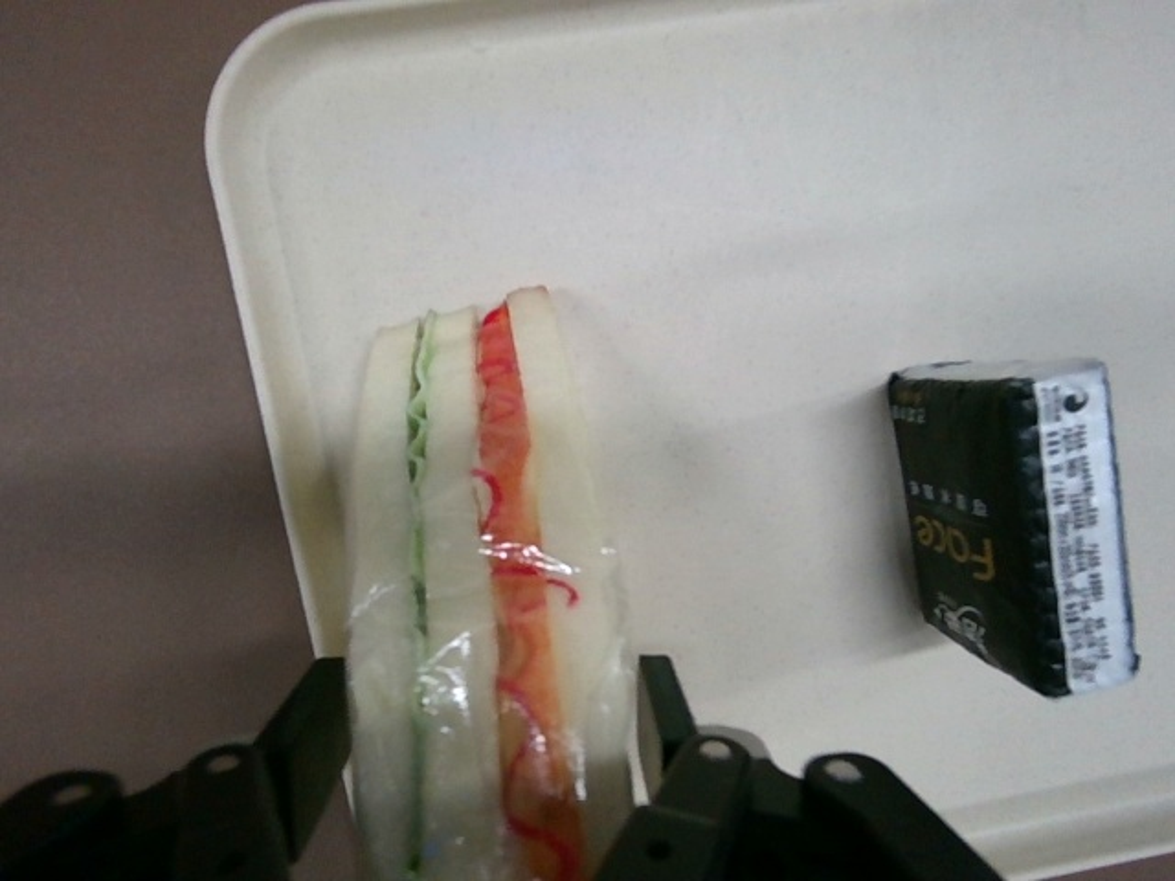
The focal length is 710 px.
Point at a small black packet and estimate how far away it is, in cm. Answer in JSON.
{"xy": [1010, 524], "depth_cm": 15.4}
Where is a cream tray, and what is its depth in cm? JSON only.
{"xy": [772, 184], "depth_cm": 19.3}
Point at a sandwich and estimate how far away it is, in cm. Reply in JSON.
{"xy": [487, 588], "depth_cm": 13.6}
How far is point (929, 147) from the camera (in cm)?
19.5
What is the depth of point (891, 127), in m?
0.194
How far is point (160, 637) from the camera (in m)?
0.197
